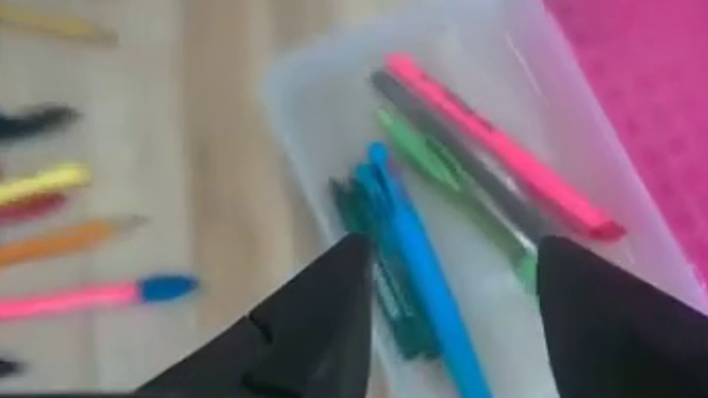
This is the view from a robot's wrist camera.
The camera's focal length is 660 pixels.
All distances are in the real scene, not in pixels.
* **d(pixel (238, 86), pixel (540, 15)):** 14.8 cm.
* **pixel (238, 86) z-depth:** 32.3 cm.
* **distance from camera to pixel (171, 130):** 31.8 cm.
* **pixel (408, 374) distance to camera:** 29.5 cm.
